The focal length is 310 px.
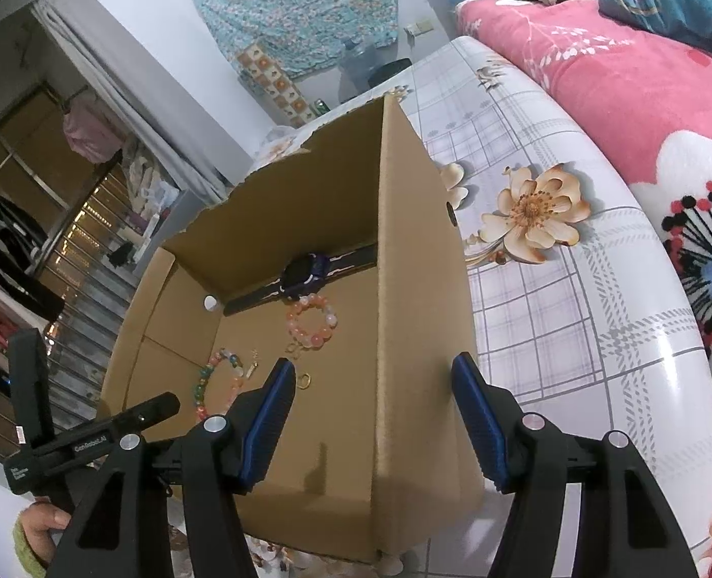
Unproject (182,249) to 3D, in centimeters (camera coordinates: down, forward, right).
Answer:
(-4.3, 30.9, -19.4)

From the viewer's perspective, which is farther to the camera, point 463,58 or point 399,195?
point 463,58

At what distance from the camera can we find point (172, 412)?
0.656 ft

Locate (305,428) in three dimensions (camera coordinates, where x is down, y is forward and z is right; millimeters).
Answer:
(103, 214, -38)

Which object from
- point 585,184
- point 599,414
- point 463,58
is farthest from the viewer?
point 463,58

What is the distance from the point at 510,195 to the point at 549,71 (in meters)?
0.210

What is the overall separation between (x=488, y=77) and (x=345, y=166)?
26.0cm

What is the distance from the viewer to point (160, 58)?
115.2 centimetres

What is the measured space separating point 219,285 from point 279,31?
2.051 metres

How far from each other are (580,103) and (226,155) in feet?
6.469

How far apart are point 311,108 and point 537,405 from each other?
2.203 metres

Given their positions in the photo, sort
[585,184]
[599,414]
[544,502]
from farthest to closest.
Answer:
[585,184] → [599,414] → [544,502]

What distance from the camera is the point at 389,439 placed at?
0.073 meters

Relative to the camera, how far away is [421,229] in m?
0.137

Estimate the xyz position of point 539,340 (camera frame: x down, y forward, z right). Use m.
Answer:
(0.028, 0.150, 0.100)

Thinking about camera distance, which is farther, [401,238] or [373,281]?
[373,281]

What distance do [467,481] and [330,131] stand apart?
22.0 centimetres

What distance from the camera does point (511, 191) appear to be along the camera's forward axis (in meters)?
0.210

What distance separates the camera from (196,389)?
1.012ft

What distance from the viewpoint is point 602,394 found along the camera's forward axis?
108 mm

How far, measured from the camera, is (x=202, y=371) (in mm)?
319

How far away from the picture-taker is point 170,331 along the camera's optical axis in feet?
0.991
